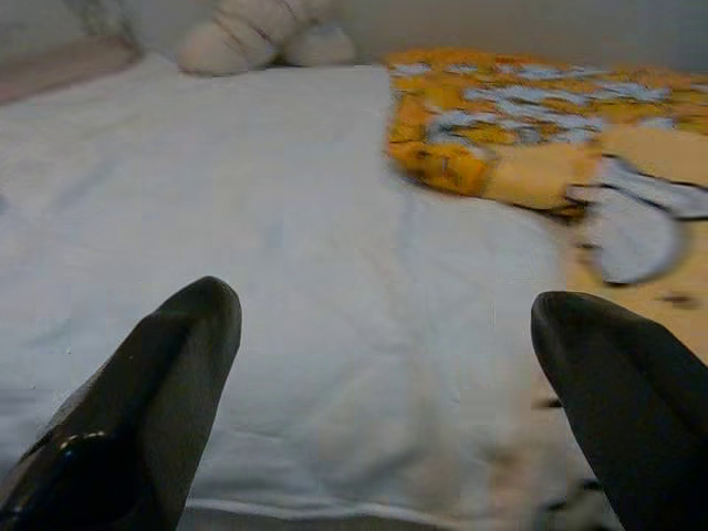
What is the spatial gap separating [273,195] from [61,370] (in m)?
0.271

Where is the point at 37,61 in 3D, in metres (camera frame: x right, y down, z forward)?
(-0.696, -0.446, 0.989)

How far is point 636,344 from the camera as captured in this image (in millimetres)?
72

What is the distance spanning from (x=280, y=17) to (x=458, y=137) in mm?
732

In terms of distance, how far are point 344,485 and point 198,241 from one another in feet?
0.827

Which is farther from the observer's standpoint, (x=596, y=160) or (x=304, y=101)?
(x=304, y=101)

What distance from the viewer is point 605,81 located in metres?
0.987

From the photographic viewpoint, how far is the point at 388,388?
11.98 inches

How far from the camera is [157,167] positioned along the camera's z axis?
1.903 feet

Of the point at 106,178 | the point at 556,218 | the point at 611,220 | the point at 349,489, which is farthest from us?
the point at 106,178

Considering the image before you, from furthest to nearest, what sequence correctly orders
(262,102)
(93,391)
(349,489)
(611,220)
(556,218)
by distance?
1. (262,102)
2. (556,218)
3. (611,220)
4. (349,489)
5. (93,391)

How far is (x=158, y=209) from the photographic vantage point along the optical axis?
18.72 inches

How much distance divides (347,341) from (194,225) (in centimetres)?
22.0

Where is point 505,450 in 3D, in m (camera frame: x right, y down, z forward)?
(0.099, 0.122, 0.288)

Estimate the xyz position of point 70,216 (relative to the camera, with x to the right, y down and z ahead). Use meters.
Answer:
(-0.292, -0.048, 0.462)

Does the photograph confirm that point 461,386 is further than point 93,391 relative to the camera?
Yes

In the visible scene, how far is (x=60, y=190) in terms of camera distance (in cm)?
51.8

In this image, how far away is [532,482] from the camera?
0.279 meters

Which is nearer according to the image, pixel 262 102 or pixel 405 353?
pixel 405 353

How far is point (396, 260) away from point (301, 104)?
1.881 ft

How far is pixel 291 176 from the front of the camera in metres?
0.550

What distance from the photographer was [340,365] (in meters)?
0.313

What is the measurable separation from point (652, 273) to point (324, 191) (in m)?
0.324
